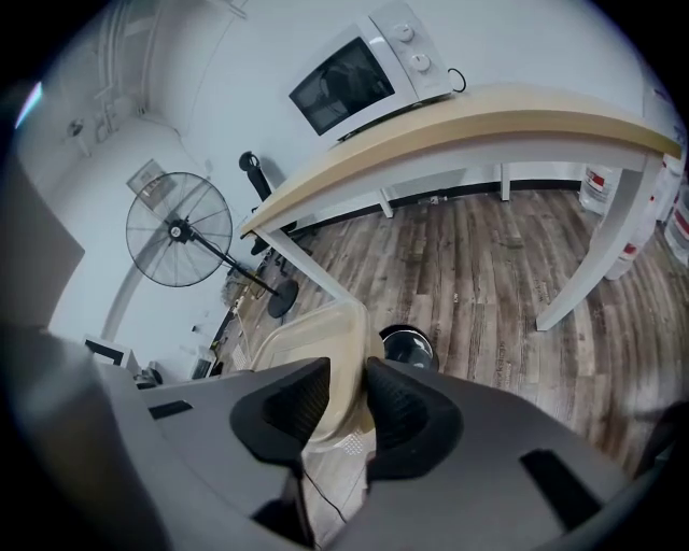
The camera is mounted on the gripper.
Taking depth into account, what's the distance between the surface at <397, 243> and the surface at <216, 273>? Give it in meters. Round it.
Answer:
2.35m.
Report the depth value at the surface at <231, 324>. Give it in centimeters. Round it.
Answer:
202cm.
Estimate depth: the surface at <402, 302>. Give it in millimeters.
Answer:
908mm.
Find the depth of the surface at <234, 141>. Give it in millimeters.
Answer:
1259mm.
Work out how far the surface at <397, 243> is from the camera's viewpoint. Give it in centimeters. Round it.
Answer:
119cm.
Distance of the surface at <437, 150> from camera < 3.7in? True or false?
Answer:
False.
